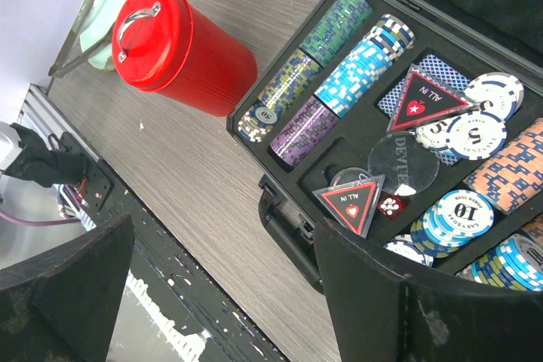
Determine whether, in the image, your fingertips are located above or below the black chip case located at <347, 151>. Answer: Below.
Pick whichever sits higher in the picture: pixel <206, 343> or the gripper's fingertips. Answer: The gripper's fingertips.
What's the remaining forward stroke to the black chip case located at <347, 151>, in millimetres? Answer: Around 157 mm.
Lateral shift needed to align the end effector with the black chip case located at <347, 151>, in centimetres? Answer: Right: 12.4 cm.
